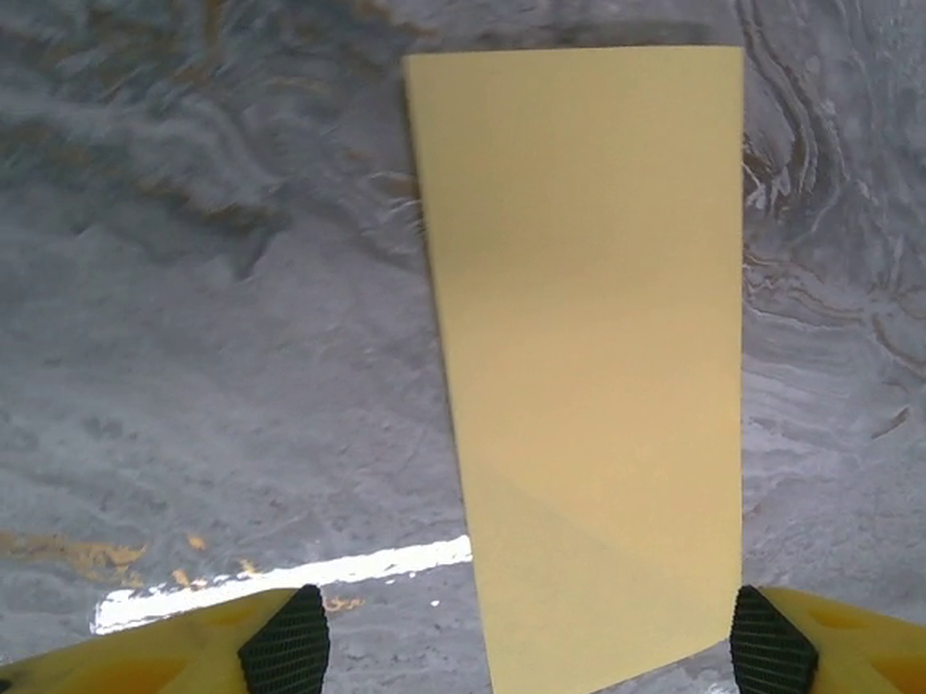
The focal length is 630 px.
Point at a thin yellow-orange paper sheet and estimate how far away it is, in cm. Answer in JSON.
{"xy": [579, 169], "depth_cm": 17.1}
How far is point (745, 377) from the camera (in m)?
0.215
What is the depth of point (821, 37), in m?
0.201
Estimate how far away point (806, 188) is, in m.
0.211
